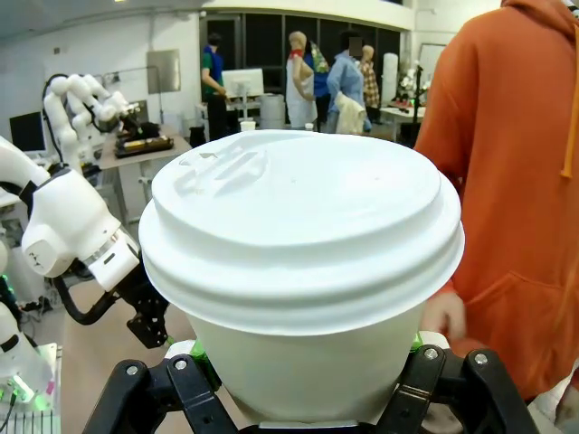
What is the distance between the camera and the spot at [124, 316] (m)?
0.69 m

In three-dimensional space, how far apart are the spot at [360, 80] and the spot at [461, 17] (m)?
4.95 m

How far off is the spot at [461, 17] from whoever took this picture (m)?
5.25 m

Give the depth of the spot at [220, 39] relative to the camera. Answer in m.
3.78 m

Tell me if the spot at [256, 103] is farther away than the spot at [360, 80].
Yes

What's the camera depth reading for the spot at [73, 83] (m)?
1.55 m

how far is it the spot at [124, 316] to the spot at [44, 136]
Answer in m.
2.50 m

